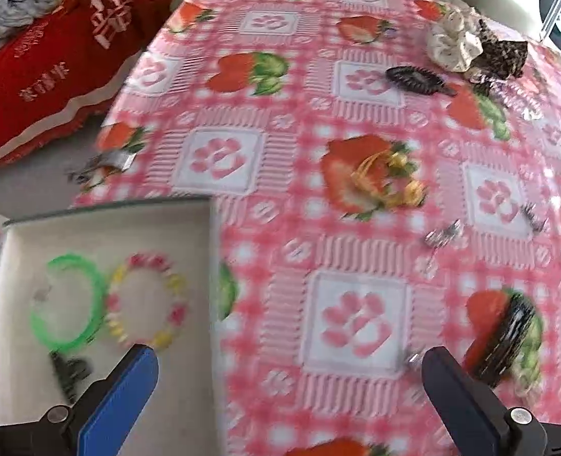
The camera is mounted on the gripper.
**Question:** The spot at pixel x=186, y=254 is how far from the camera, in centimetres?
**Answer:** 22.2cm from the camera.

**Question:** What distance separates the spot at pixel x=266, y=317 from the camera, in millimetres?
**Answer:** The spot at pixel x=266, y=317 sits about 209mm away.

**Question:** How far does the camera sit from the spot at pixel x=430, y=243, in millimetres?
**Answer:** 225mm, roughly.

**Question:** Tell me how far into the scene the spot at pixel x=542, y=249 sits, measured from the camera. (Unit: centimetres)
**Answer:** Roughly 21.7cm from the viewpoint.

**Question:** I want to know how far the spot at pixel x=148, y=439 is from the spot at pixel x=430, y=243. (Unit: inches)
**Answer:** My estimate is 10.0in.

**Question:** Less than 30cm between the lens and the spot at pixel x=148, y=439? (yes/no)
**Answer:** yes

